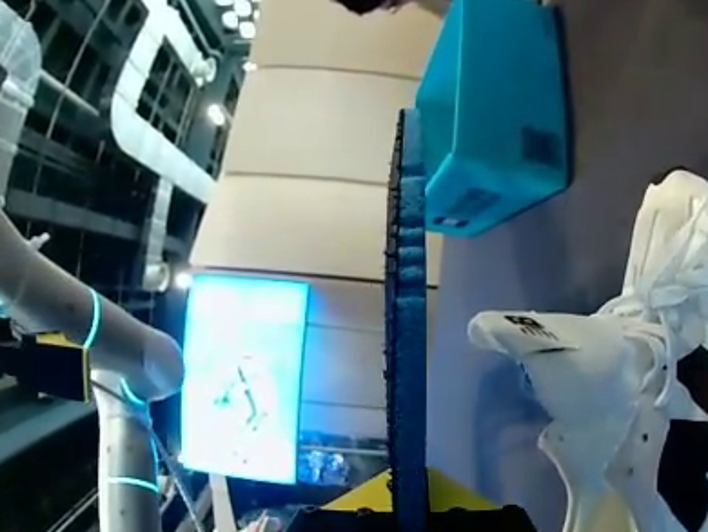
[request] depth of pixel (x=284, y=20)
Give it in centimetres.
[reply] Maybe 227.1 centimetres.
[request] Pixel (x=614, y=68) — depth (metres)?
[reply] I'd estimate 0.291 metres.
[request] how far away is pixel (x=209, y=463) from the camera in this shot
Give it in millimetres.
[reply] That's 1745 millimetres.
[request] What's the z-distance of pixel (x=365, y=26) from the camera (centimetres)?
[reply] About 228.8 centimetres from the camera.
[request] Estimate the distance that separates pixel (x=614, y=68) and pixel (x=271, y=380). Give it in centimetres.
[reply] That's roughly 185.3 centimetres.
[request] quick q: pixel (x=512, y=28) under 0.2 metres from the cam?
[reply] No
